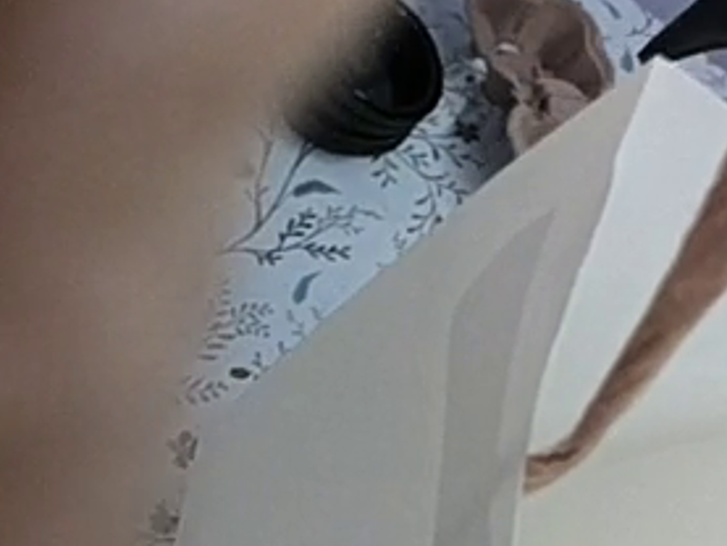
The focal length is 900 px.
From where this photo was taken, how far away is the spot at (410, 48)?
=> 20.2 in
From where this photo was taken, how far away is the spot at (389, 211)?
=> 20.1 in
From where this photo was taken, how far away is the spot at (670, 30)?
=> 15.4 in
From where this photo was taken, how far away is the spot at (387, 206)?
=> 20.3 in
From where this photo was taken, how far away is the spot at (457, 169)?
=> 21.5 in
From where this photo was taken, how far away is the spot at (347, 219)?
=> 19.6 in
